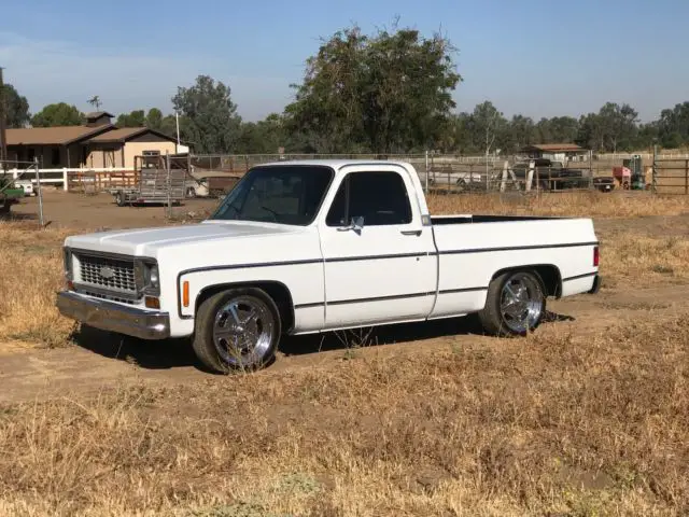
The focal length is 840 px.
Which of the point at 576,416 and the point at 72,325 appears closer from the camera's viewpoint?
the point at 576,416

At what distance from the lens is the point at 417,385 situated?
6.28m

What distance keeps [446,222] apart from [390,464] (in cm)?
527

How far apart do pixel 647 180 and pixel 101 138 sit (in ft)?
109

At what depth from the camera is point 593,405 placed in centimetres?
560

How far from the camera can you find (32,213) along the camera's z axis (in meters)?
26.8

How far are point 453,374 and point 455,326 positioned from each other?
238 centimetres

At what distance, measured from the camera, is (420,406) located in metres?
5.75

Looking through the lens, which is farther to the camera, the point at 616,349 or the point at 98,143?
the point at 98,143

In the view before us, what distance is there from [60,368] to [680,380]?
190 inches

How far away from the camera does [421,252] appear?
7457mm

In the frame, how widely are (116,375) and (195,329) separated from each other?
81 centimetres

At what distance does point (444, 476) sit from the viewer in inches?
177

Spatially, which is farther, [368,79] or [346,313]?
[368,79]

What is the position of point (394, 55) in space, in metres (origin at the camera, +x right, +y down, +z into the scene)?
(1.90, -7.69, 31.94)

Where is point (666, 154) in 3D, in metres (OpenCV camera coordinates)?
(29.16, -9.39, 76.19)

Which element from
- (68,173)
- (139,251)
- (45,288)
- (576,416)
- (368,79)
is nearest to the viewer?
(576,416)

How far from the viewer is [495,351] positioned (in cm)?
745

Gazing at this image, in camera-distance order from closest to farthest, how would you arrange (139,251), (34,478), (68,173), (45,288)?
(34,478)
(139,251)
(45,288)
(68,173)

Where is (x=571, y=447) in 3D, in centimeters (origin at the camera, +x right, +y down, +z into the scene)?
(132, 110, 489)

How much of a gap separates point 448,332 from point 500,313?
0.77m

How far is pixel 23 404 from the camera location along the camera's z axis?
5676 mm

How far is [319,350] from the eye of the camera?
7.66 m
